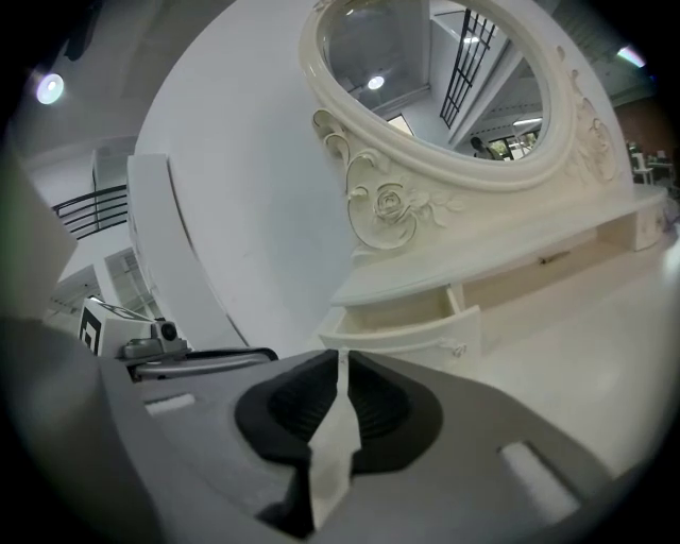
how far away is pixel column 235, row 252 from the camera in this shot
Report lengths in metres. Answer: 0.538 m
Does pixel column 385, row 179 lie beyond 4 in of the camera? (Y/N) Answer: Y
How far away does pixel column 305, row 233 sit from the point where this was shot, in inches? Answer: 15.7 in
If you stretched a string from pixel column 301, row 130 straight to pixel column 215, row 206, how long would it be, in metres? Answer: 0.450 m
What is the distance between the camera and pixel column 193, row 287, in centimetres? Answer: 64.2 cm
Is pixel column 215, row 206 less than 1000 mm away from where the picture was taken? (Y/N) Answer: Y
